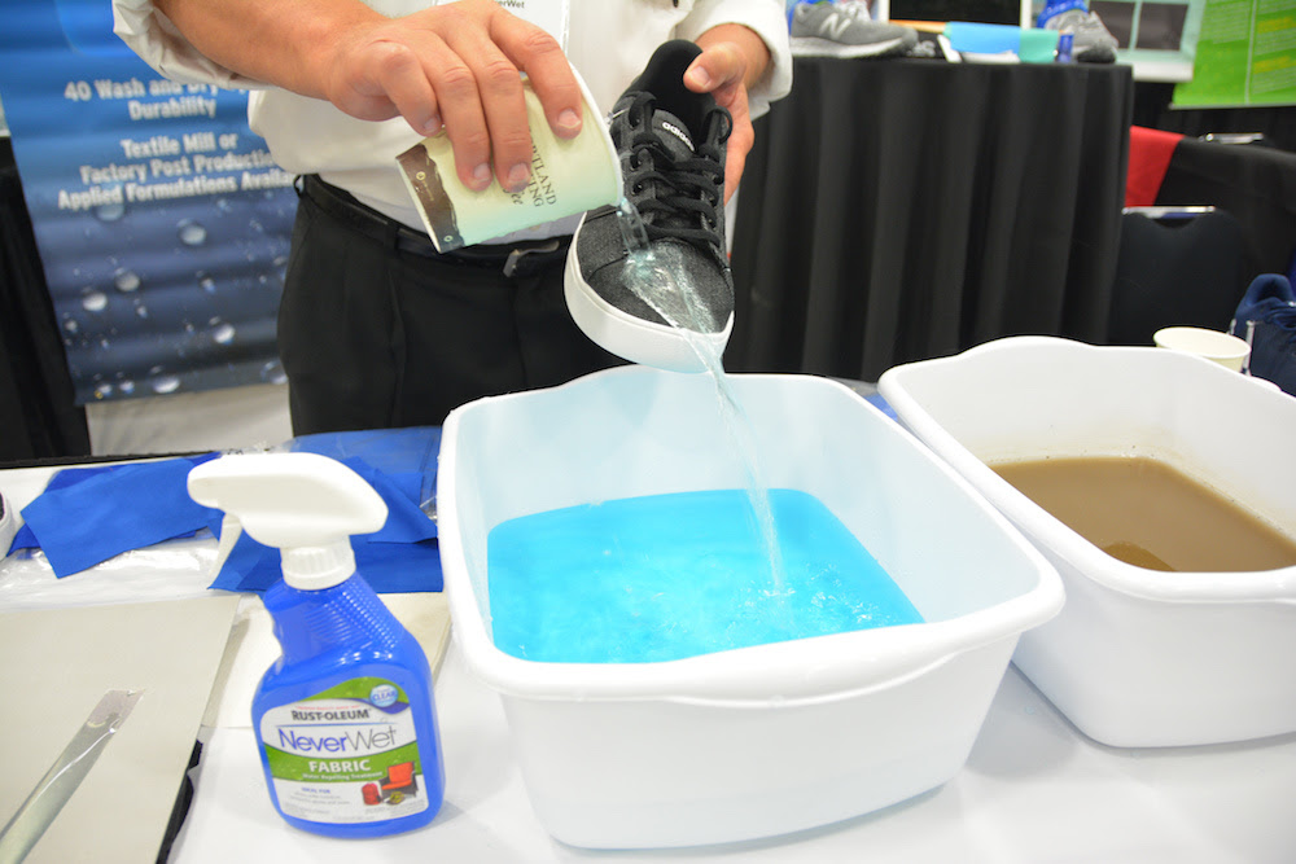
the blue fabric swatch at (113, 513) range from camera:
85 cm
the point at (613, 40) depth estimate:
95 cm
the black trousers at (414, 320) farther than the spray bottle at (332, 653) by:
46 cm
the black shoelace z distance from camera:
87 cm
